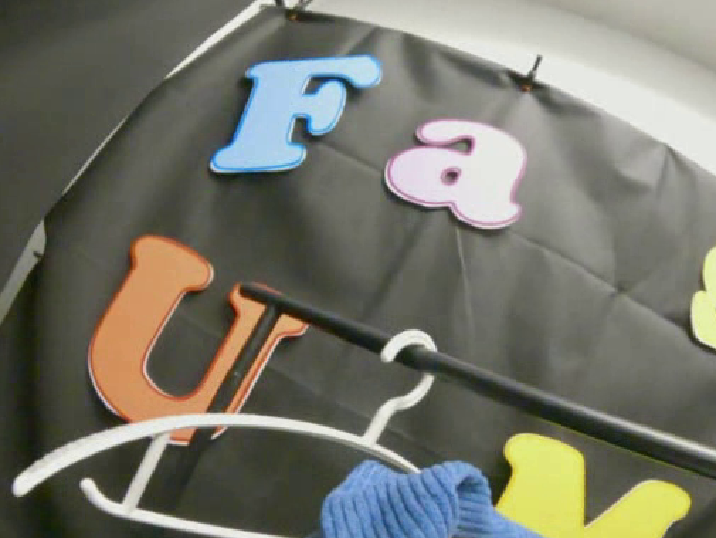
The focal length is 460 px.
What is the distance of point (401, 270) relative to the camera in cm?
63.3

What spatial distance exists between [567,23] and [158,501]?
5.892 feet

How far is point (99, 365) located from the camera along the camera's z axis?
1.870 feet

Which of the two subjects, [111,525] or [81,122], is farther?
[81,122]

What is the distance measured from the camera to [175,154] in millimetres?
729

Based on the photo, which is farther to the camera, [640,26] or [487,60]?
[640,26]

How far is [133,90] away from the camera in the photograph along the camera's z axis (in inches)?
27.89

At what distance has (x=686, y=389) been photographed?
0.515m

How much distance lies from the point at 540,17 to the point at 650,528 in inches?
64.20

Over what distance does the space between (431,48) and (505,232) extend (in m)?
0.526

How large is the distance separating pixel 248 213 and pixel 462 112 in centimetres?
43.0

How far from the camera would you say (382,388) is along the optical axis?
1.785 feet

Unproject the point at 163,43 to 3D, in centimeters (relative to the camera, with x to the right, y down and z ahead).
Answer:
(-37.9, -50.8, 72.0)

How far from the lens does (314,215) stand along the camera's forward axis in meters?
0.680

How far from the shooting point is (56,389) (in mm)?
557

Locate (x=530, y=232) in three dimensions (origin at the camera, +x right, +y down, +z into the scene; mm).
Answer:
(259, -69, 652)

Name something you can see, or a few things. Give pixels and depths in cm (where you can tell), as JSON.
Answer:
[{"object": "black rail", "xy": [573, 412], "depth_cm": 19.8}, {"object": "white hanger", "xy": [271, 423]}, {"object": "blue garment", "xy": [403, 525], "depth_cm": 10.6}]

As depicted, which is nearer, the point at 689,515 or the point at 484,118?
the point at 689,515
